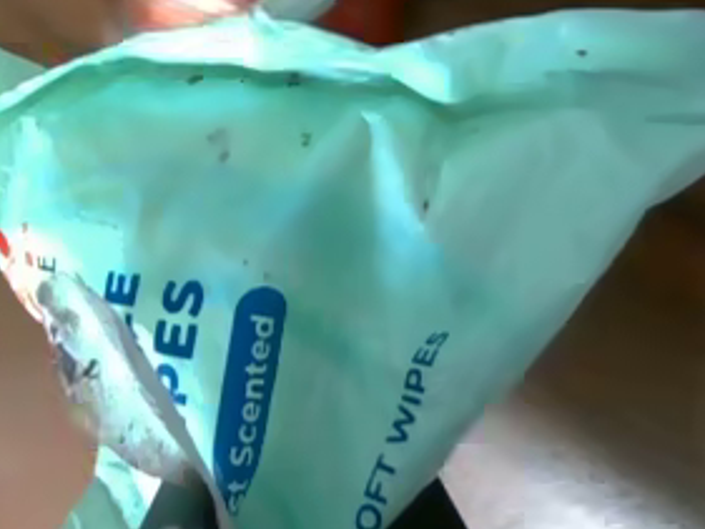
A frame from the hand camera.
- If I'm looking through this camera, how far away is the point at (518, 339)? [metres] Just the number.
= 0.077
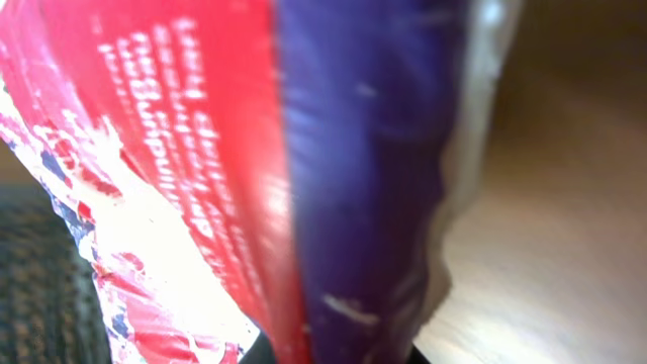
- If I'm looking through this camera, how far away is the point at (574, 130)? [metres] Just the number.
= 0.143
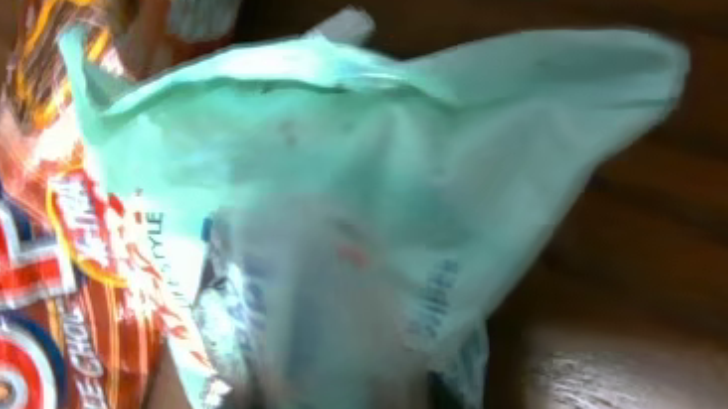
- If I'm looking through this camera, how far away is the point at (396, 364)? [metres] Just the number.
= 0.075
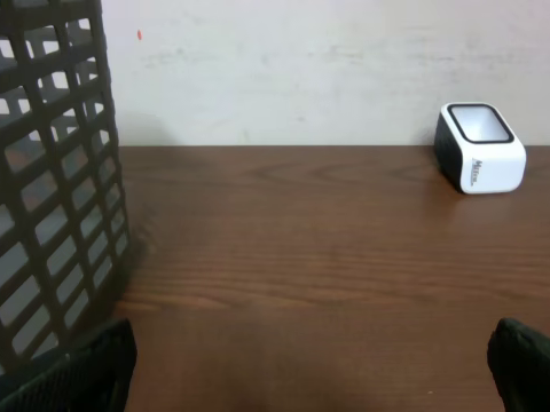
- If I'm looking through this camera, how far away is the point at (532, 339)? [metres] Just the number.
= 0.073
